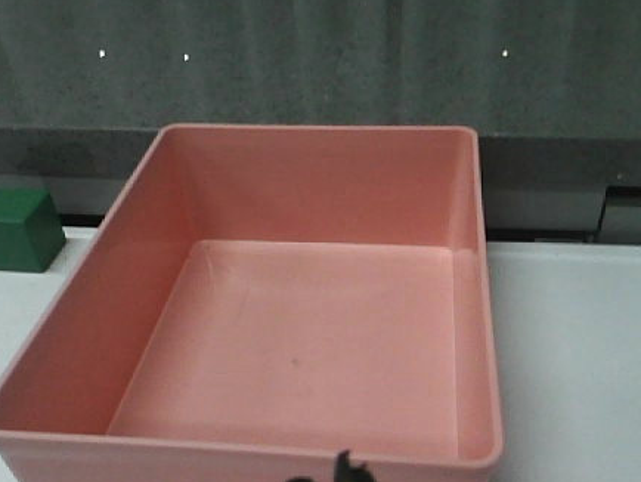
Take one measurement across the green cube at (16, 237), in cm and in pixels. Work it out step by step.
Physical size ≈ 6.7 cm
Edges: (16, 188), (16, 269)
Size in the image = 269 − 188 = 81 px
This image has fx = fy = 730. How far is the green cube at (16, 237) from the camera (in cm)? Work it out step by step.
Depth = focal length × physical size ÷ size in the image = 730 × 6.7 ÷ 81 = 60.4 cm
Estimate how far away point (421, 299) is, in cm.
55.2
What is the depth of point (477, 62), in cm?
65.8
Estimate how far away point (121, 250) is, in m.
0.482
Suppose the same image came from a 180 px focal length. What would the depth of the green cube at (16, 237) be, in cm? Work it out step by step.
Depth = focal length × physical size ÷ size in the image = 180 × 6.7 ÷ 81 = 14.9 cm
